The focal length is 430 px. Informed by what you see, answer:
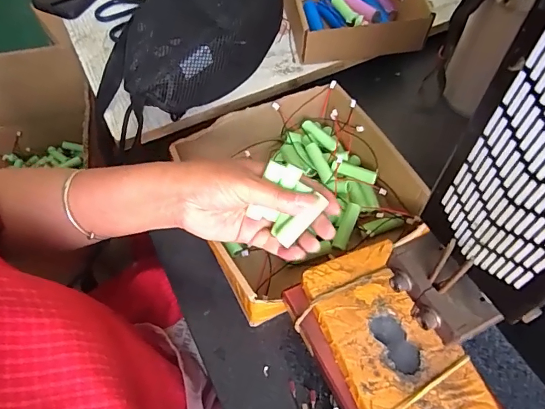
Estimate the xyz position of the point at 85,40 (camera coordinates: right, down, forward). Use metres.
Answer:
(-0.264, -0.230, 0.593)

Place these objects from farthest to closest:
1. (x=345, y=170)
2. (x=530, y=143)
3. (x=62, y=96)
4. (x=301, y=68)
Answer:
(x=62, y=96) → (x=301, y=68) → (x=345, y=170) → (x=530, y=143)

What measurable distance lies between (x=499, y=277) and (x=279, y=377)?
24.5cm

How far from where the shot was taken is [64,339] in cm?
24.5

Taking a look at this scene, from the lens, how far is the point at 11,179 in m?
0.364

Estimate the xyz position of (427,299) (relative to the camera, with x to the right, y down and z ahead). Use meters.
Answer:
(0.079, 0.049, 0.232)

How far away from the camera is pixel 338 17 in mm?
602

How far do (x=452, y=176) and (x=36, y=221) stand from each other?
1.047 ft

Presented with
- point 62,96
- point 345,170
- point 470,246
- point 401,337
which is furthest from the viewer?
point 62,96

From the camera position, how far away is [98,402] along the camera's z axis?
0.792ft

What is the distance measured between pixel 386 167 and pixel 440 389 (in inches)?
9.00

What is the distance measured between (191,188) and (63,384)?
159 millimetres

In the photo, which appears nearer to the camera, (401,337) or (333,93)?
(401,337)

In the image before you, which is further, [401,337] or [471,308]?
[401,337]

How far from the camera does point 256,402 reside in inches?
14.76

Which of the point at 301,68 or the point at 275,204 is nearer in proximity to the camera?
the point at 275,204

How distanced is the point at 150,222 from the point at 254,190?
0.309 feet

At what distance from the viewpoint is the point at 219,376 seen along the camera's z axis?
1.273 ft

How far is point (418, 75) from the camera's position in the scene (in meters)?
0.623

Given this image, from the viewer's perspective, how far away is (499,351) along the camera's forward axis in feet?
1.344

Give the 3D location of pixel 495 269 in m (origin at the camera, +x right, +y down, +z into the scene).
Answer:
(0.097, 0.029, 0.199)

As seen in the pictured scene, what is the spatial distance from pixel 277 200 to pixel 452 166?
155mm

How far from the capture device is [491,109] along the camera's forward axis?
0.543 ft
